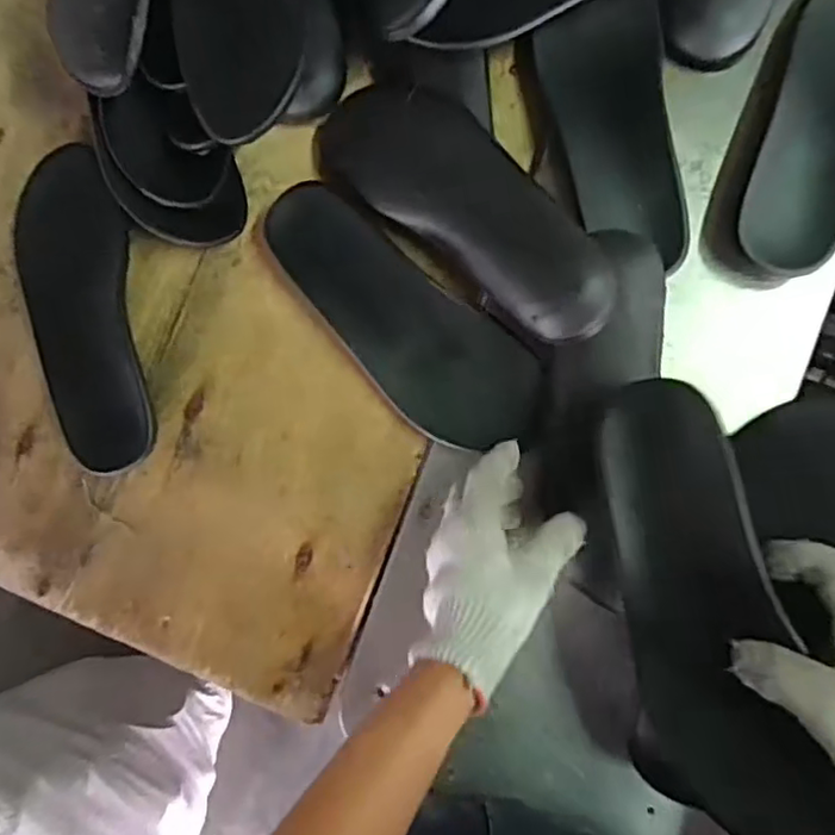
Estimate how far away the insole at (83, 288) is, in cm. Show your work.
Endpoints: (60, 148), (102, 473)
Real size ~ 26.7 cm
Size in pixels = sqrt((102 - 60)**2 + (473 - 148)**2) = 328 px
Focal length ~ 720 px
Distance from the camera = focal length * real size / size in pixels = 720 * 26.7 / 328 = 58.6 cm
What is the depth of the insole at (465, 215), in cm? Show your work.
Endpoints: (341, 102), (610, 317)
Real size ~ 25.3 cm
Size in pixels = sqrt((610 - 341)**2 + (317 - 102)**2) = 344 px
Distance from the camera = focal length * real size / size in pixels = 720 * 25.3 / 344 = 53.0 cm
